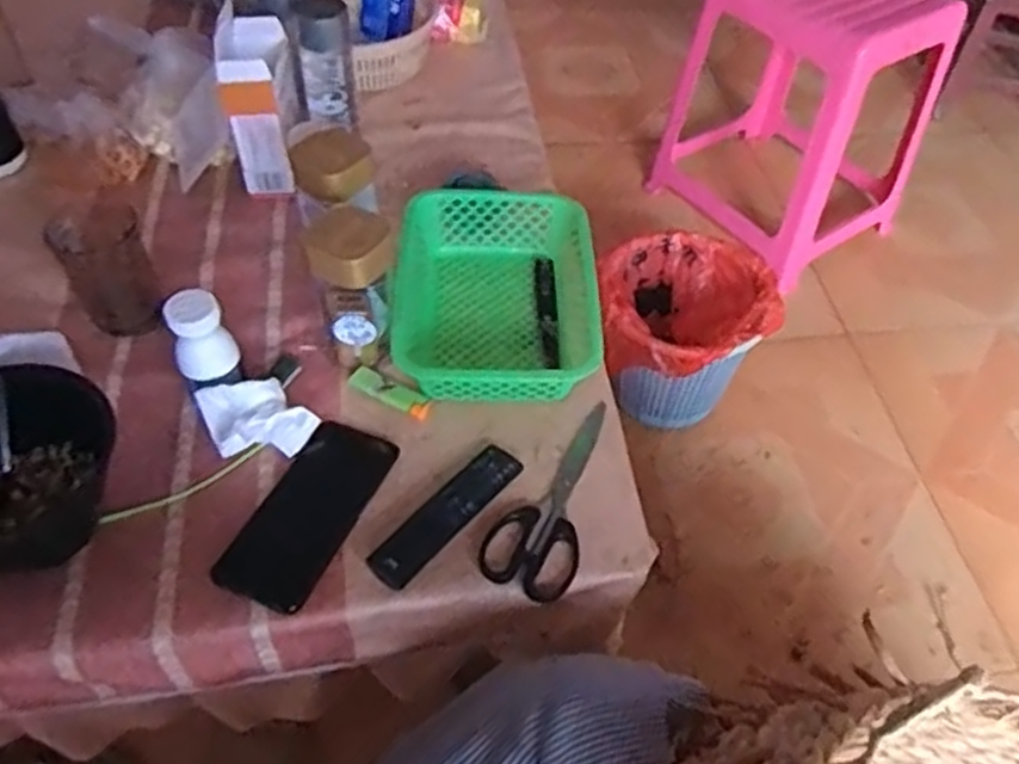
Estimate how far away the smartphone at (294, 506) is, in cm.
67.3
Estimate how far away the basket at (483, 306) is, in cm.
80.6
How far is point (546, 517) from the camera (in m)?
0.694
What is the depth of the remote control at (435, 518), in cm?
66.9
